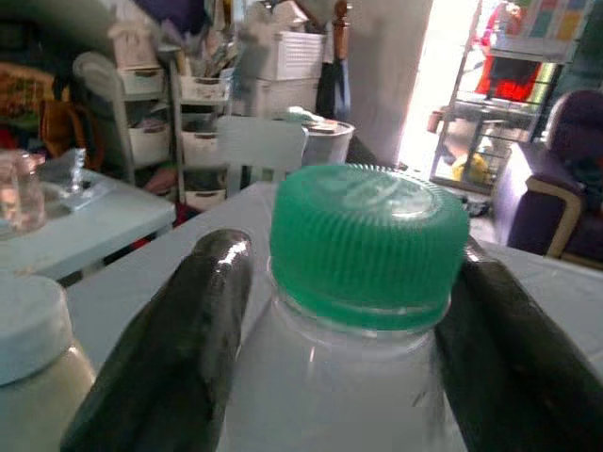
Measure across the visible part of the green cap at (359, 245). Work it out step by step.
True span ≈ 3.5 cm
Opposite edges: (271, 231), (460, 262)
Apparent span = √((460 - 271)² + (262 - 231)²) = 192 px
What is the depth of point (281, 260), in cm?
7.1
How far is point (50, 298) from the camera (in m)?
0.132
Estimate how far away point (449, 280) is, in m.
0.067
